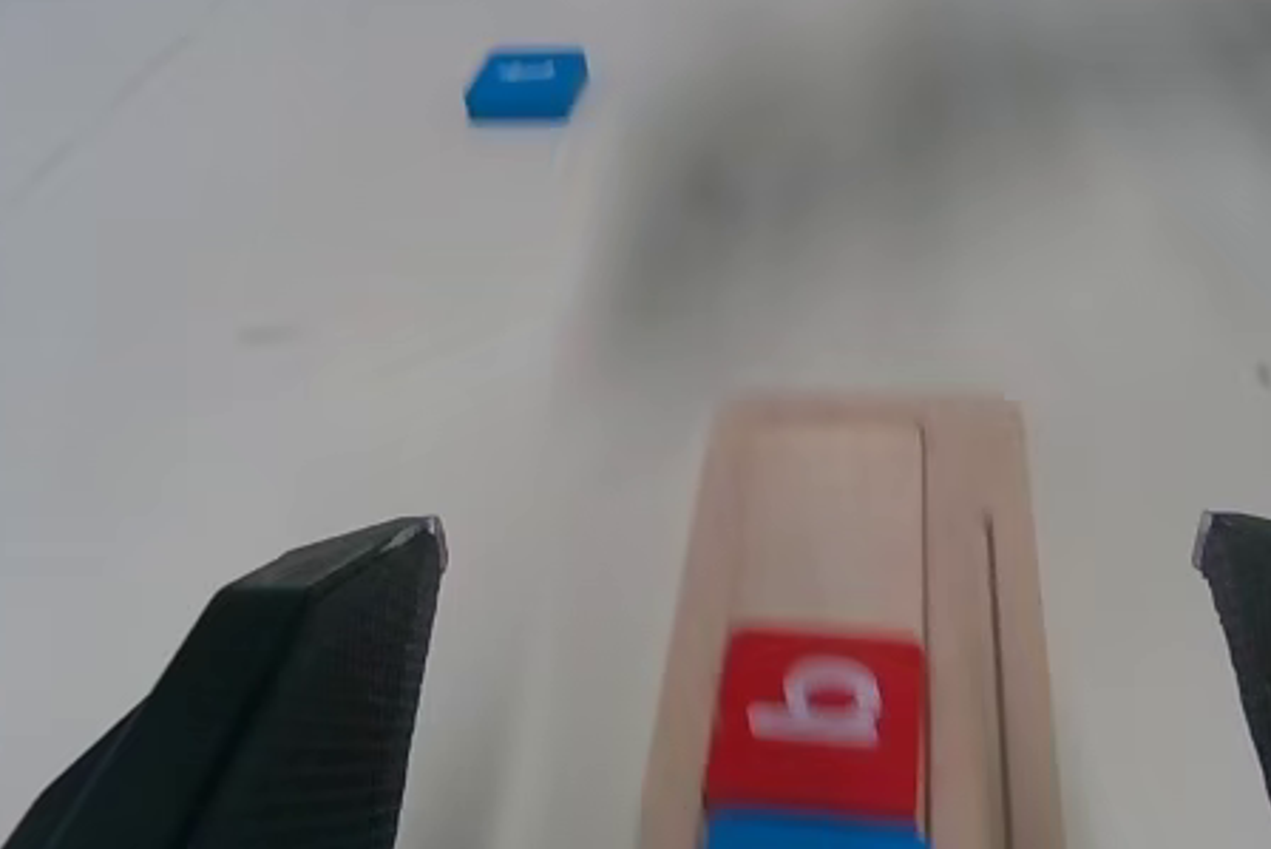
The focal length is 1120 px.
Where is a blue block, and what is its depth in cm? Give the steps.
Location: (529, 80)
Opposite edges: (469, 85), (583, 85)
Size in pixels = 583 - 469 = 114 px
Real size ~ 3.4 cm
Distance = focal length * real size / size in pixels = 1120 * 3.4 / 114 = 33.4 cm
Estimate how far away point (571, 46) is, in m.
0.363
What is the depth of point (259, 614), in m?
0.075
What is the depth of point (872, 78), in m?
0.330
